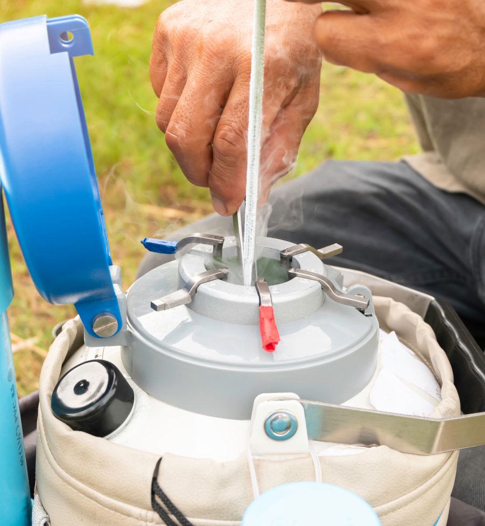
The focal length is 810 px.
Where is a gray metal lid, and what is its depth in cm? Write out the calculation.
Position in the image: (232, 345)
Edge pixels: (133, 333), (375, 345)
Size in pixels = √((375 − 133)² + (345 − 333)²) = 242 px
Real size ≈ 17.5 cm
Distance = focal length × real size / size in pixels = 810 × 17.5 / 242 = 58.6 cm
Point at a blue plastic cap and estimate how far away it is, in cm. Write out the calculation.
Position in the image: (160, 245)
Edge pixels: (140, 242), (176, 248)
Size in pixels = √((176 − 140)² + (248 − 242)²) = 36 px
Real size ≈ 3.0 cm
Distance = focal length × real size / size in pixels = 810 × 3.0 / 36 = 67.5 cm
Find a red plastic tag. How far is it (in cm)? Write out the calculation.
Position in the image: (268, 328)
Edge pixels: (265, 307), (271, 352)
Size in pixels = √((271 − 265)² + (352 − 307)²) = 45 px
Real size ≈ 3.2 cm
Distance = focal length × real size / size in pixels = 810 × 3.2 / 45 = 57.6 cm
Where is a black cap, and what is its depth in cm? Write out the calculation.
Position in the image: (93, 397)
Edge pixels: (51, 399), (134, 397)
Size in pixels = √((134 − 51)² + (399 − 397)²) = 83 px
Real size ≈ 5.6 cm
Distance = focal length × real size / size in pixels = 810 × 5.6 / 83 = 54.7 cm
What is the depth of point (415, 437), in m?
0.55
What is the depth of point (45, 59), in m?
0.49
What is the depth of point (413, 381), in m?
0.63
